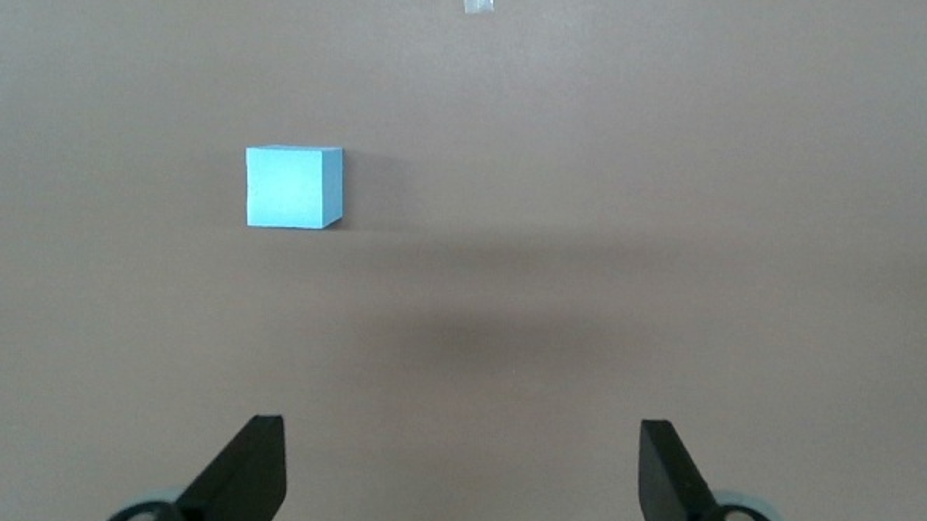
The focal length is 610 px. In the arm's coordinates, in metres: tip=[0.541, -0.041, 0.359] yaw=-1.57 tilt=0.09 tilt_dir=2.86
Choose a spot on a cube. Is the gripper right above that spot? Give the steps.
Cube: pixel (291, 187)
Going straight down, the gripper lands at: (501, 202)
Offset right in the picture ≈ -0.162 m
Offset up in the picture ≈ 0.023 m
Picture right, in the arm's axes = (cos(yaw), sin(yaw)) = (cos(-1.57), sin(-1.57)) = (0.001, -1.000)
Picture up, in the arm's axes = (-sin(yaw), cos(yaw)) = (1.000, 0.001)
Move = offset right × picture right + offset up × picture up = -0.162 × (0.001, -1.000) + 0.023 × (1.000, 0.001) = (0.023, 0.162) m
Goal = tip + move = (0.541, -0.041) + (0.023, 0.162) = (0.564, 0.121) m
Length of the move = √(0.023² + 0.162²) = 0.164 m
Lined up (within 0.02 m)? 0.164 ≥ 0.02, so no
